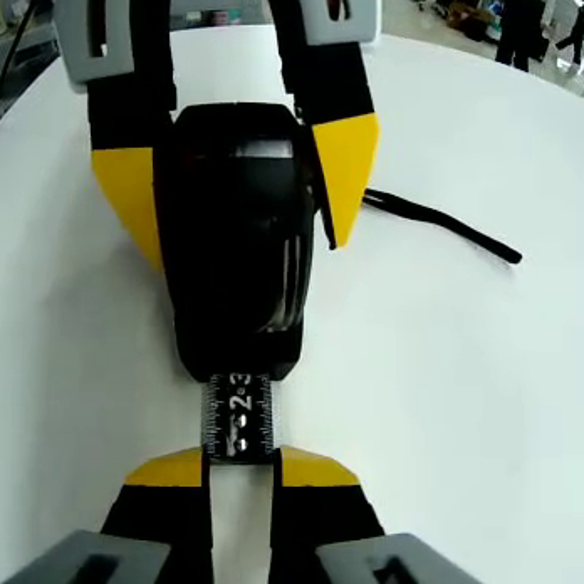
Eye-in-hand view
Guess how far the blade is from the lens.
In this image, the depth of the blade is roughly 12 cm.
Guess how far the black strap is from the lens.
In this image, the depth of the black strap is roughly 17 cm.
Quick check: how far is the blade at x=240, y=413 from the black strap at x=479, y=239?
The distance from the blade to the black strap is 16 cm.
